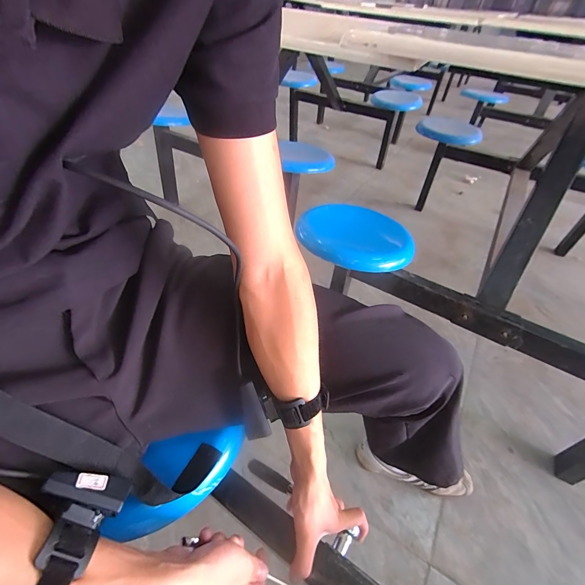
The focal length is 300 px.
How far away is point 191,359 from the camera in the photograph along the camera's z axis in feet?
1.164

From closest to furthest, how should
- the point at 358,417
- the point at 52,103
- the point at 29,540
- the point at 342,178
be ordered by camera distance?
the point at 52,103
the point at 29,540
the point at 358,417
the point at 342,178

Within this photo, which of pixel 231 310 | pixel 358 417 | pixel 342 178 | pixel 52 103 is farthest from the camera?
pixel 342 178

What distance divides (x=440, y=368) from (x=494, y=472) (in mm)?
639

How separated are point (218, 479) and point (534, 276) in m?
1.545

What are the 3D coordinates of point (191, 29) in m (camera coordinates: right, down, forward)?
(-0.061, -0.157, 0.181)

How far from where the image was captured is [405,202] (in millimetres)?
1734

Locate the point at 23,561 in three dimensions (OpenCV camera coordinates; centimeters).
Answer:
(-18.5, 18.5, 20.8)

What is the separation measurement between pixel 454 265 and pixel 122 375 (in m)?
1.398

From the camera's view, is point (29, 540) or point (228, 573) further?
point (228, 573)

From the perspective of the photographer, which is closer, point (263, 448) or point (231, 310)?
point (231, 310)

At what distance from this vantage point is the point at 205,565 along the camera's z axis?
0.890 feet

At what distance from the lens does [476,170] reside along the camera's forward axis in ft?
6.741

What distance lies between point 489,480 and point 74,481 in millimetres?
892

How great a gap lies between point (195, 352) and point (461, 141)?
1575 mm

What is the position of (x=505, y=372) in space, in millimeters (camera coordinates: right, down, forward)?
(674, 254, 958)

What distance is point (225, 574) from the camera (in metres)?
0.279

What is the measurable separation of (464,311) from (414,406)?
15.78 inches

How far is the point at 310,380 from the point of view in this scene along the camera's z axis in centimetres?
33.4

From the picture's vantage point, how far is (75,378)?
29.5 cm

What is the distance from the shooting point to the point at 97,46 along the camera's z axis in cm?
17.0

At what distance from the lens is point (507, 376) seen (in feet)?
3.106
